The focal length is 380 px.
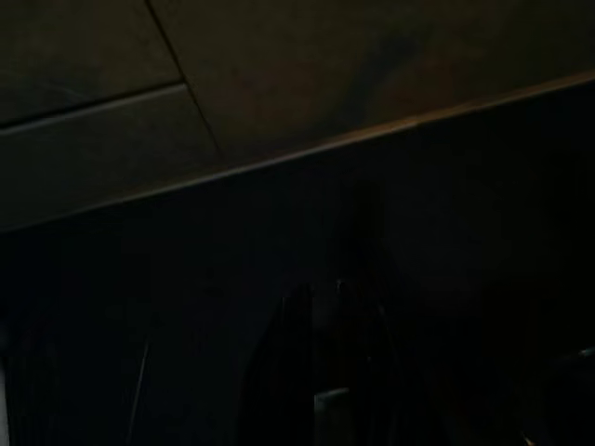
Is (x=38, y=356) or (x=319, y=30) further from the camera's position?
(x=38, y=356)

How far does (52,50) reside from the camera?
29.2 centimetres

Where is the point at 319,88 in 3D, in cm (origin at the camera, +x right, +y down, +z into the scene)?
(2.2, -16.8, 46.5)

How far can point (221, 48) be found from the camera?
34.2 centimetres

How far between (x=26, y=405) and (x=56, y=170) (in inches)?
19.41

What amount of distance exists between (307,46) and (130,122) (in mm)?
215

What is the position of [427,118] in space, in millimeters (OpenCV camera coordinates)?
(227, -190, 673)

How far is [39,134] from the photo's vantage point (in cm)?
39.8

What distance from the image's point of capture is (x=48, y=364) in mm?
706

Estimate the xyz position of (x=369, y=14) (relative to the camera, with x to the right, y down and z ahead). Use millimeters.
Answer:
(64, -198, 351)

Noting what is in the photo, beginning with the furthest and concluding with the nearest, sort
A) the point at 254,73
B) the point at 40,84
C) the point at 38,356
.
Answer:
the point at 38,356
the point at 254,73
the point at 40,84

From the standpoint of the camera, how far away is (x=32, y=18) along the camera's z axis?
10.26 inches

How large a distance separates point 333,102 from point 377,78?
0.07 metres

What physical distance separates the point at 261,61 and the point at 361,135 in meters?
0.33

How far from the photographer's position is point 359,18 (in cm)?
35.3

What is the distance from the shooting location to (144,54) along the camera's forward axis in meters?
0.32

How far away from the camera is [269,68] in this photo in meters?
0.39

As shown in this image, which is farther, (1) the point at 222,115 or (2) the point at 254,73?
(1) the point at 222,115

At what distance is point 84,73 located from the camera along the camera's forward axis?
32.6 centimetres

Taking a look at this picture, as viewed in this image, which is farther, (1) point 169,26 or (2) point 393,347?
(1) point 169,26

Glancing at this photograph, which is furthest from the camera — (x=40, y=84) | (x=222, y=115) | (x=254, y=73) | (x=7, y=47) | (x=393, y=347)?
(x=222, y=115)

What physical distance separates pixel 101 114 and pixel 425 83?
1.382 feet

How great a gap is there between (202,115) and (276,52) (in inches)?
5.18
